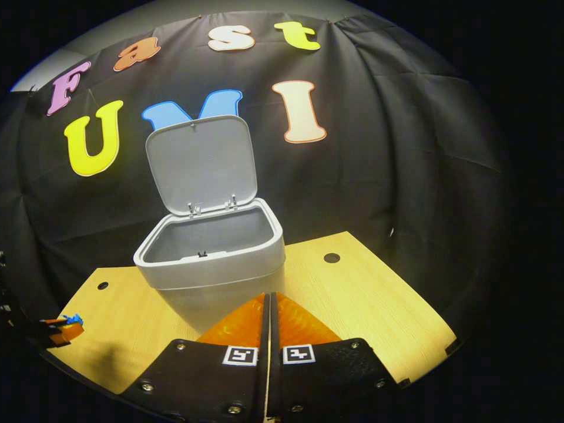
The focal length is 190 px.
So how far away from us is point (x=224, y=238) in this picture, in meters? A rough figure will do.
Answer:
0.39 meters
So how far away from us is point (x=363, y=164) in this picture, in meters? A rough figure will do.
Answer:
0.71 meters
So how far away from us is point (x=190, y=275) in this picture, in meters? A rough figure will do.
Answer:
0.19 meters
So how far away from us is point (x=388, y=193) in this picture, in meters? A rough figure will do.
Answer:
0.76 meters
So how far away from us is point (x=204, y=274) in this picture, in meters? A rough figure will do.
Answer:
0.19 meters
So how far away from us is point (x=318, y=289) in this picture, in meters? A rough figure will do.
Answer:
0.45 meters
